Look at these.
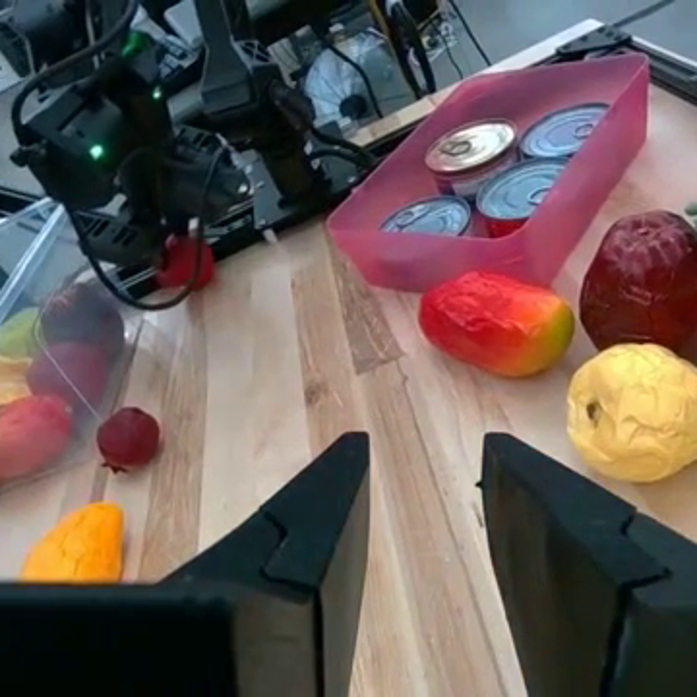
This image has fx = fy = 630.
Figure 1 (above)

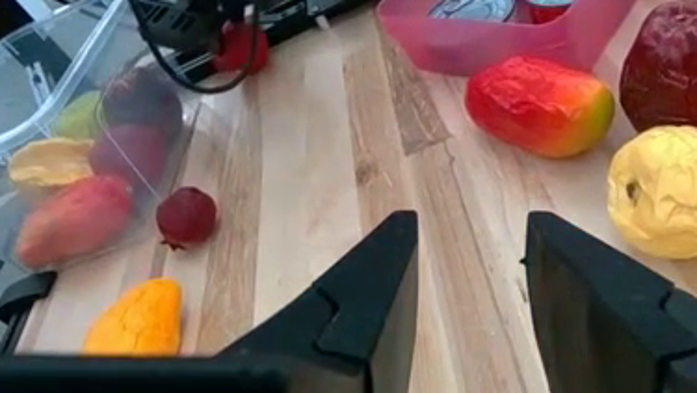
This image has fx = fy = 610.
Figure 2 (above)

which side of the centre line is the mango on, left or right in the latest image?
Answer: Right
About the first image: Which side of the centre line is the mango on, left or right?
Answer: Right
